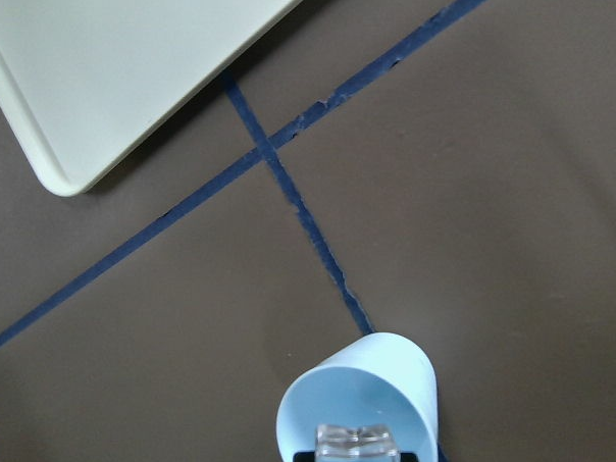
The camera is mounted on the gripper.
the point at (x=554, y=278)-the point at (x=161, y=35) closer to camera ... the point at (x=554, y=278)
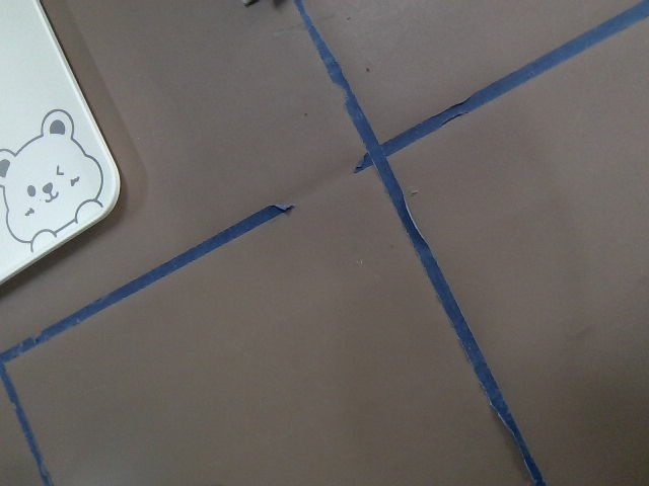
the point at (x=483, y=84)-the point at (x=67, y=288) closer to camera ... the point at (x=483, y=84)
